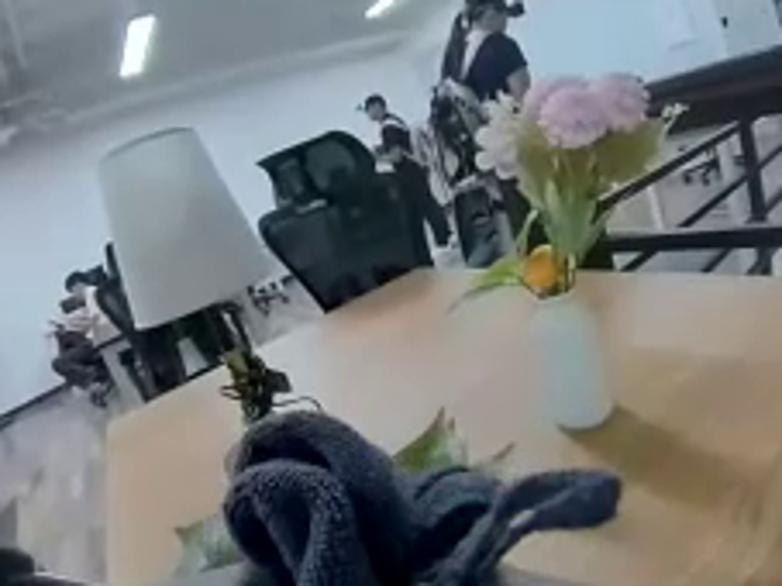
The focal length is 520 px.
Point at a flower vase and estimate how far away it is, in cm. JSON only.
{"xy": [570, 346], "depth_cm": 42.0}
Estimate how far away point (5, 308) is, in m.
4.646
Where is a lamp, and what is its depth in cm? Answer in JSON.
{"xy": [187, 246], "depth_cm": 46.4}
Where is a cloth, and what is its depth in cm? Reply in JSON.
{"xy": [308, 504], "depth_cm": 7.8}
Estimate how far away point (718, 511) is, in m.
0.295
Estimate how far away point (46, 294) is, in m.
4.852
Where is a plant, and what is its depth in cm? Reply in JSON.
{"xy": [583, 136], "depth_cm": 32.7}
